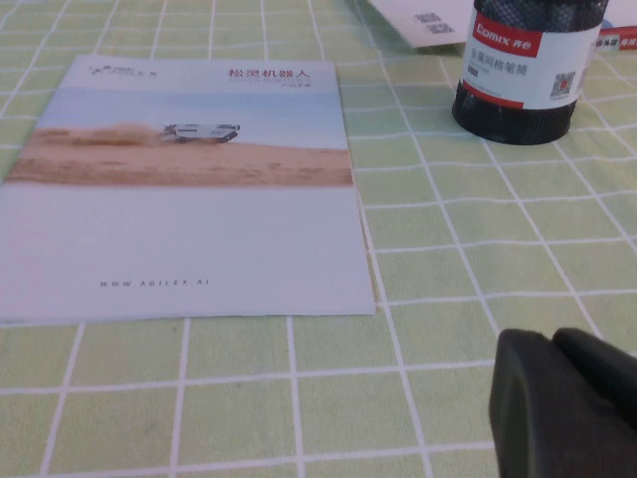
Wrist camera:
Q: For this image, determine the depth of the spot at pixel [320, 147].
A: Roughly 41.0 cm.
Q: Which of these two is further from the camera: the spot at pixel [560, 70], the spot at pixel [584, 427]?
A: The spot at pixel [560, 70].
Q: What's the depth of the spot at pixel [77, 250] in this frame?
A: Roughly 32.8 cm.
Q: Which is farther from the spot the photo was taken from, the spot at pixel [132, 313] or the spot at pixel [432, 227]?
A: The spot at pixel [432, 227].
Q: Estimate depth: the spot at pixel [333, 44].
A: Roughly 54.5 cm.
